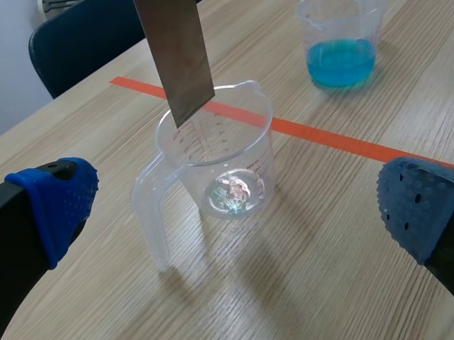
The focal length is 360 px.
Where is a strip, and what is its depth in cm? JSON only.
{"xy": [358, 146], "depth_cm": 33.5}
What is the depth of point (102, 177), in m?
0.402
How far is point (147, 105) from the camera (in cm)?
49.4
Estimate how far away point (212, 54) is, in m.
0.553
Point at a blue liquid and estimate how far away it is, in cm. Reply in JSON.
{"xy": [338, 62], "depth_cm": 38.5}
